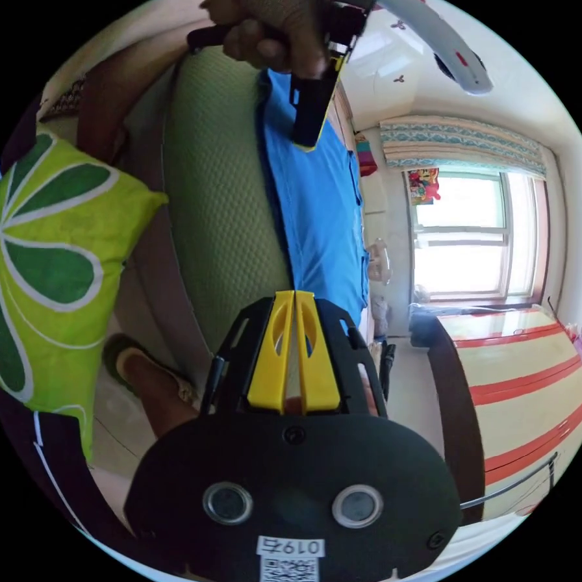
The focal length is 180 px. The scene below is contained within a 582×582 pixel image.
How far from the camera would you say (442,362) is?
1543mm

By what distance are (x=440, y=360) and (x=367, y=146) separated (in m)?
2.791

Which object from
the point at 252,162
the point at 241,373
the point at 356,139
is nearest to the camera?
the point at 241,373

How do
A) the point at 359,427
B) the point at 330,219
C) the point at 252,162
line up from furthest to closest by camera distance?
the point at 330,219 → the point at 252,162 → the point at 359,427

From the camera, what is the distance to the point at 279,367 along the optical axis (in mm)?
71

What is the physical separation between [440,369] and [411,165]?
246.2cm

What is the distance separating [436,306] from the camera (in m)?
2.007

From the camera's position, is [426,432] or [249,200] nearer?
[249,200]

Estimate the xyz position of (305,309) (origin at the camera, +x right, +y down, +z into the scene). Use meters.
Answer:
(0.008, 0.011, 0.105)

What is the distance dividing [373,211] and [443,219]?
1.148m

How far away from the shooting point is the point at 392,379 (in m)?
1.971

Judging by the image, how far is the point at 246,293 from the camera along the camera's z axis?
0.243 metres

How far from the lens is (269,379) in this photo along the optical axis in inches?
2.60

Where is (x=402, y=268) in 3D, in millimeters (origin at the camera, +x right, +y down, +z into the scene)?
(1555, -321, 2273)

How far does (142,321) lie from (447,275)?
3.496 metres

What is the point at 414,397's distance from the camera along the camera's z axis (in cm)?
161.5

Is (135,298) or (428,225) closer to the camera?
(135,298)

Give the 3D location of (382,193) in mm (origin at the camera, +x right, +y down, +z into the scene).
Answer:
(1182, -1268, 2003)

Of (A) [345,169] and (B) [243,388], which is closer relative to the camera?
(B) [243,388]

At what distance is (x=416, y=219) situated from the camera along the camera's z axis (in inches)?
82.20

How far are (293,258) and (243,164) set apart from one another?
5.44 inches

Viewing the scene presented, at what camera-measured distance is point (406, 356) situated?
224.5 cm

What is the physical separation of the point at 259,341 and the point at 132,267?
0.633 meters
